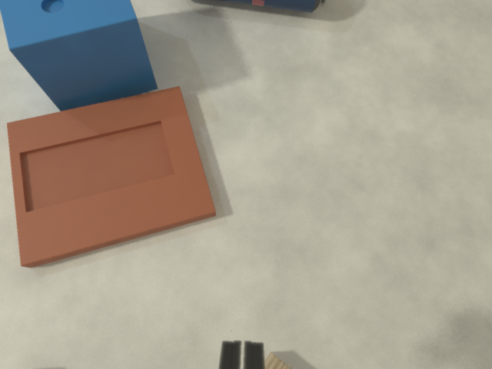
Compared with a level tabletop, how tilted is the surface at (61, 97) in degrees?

90

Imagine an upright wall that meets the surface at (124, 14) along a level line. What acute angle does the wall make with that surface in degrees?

90

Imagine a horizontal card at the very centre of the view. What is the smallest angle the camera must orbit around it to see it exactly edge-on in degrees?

70

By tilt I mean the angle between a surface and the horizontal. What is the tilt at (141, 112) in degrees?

0

